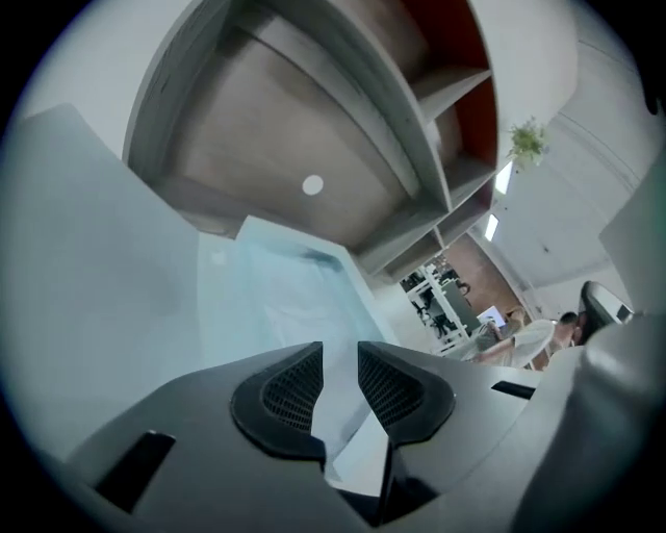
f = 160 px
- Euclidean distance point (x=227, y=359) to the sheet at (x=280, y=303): 10.5 cm
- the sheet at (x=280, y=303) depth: 22.0 cm
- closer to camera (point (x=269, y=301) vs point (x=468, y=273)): point (x=269, y=301)
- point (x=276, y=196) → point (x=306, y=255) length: 16.5 cm
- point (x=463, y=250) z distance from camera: 427.6 cm
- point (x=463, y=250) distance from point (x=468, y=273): 75.6 cm
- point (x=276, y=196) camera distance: 33.4 cm
